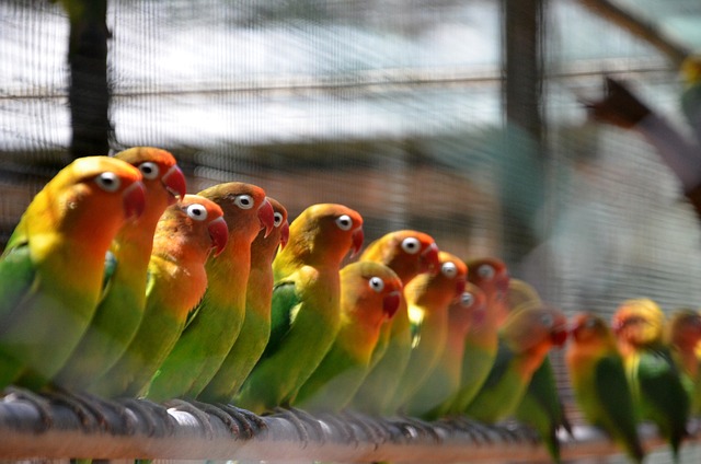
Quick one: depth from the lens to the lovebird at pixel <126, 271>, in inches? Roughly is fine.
about 25 inches
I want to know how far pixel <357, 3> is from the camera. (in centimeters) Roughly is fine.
about 75 centimeters
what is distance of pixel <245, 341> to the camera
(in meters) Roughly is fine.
about 0.70 meters
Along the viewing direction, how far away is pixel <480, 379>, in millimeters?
about 881 millimeters
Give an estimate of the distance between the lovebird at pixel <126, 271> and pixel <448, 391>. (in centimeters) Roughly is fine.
about 29 centimeters
